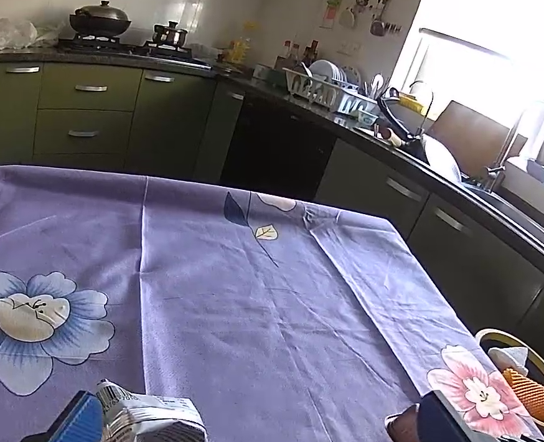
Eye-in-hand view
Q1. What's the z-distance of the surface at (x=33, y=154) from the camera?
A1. 1.47 metres

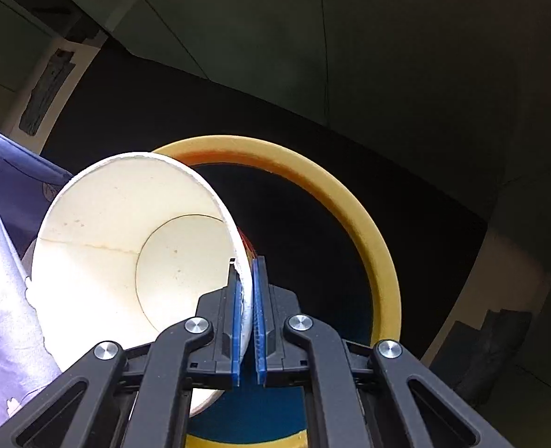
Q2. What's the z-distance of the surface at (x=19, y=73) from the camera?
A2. 0.96 metres

